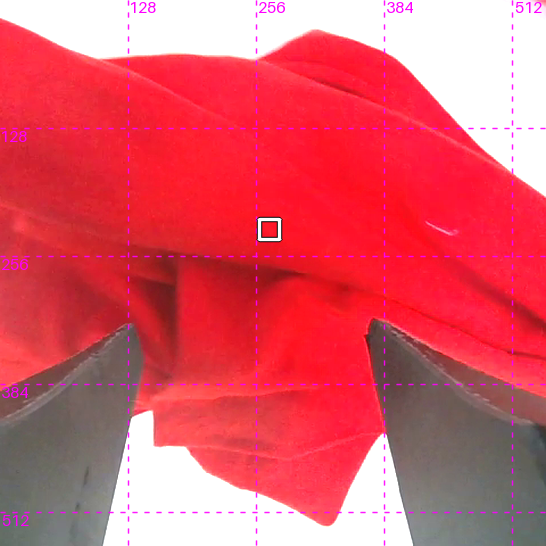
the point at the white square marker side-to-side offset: Right by 0.5 centimeters.
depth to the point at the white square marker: 14.3 centimeters.
